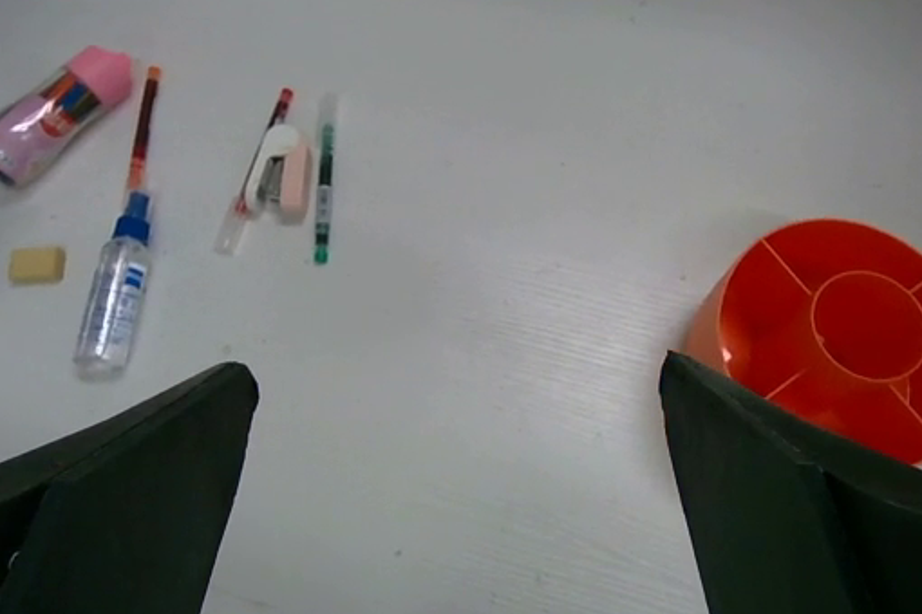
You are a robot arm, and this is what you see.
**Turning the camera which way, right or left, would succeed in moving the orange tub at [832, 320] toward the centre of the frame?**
right

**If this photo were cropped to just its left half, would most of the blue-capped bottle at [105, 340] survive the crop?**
yes

